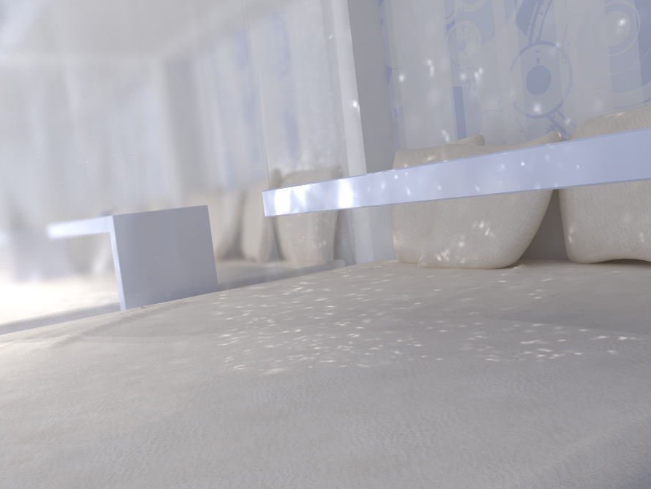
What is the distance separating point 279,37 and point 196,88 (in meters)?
0.50

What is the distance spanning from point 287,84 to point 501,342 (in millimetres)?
2011

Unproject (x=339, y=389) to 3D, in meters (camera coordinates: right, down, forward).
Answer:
(0.02, 0.23, 1.02)

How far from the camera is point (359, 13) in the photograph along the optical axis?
312 cm

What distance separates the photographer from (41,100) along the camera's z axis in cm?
231

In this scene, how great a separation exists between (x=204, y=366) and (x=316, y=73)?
2070mm

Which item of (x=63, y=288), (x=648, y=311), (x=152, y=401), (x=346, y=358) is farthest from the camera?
(x=63, y=288)

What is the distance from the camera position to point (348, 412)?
92 cm

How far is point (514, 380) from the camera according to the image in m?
1.00

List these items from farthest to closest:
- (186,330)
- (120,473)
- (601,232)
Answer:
1. (601,232)
2. (186,330)
3. (120,473)

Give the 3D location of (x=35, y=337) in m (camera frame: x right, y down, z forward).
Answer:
(-0.85, 0.27, 1.88)

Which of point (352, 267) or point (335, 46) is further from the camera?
point (335, 46)

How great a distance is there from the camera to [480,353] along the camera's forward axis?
3.82 feet

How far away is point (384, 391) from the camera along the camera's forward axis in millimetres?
992

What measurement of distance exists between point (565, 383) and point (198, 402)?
1.84ft

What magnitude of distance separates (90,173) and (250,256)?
76 centimetres

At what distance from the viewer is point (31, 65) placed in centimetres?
230

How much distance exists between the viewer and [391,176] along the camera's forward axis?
121 centimetres

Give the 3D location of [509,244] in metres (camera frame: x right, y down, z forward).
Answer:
(0.61, 0.00, 2.16)

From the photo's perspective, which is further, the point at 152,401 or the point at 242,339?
the point at 242,339

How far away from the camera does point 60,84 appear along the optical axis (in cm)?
236

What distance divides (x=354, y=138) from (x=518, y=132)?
83 cm
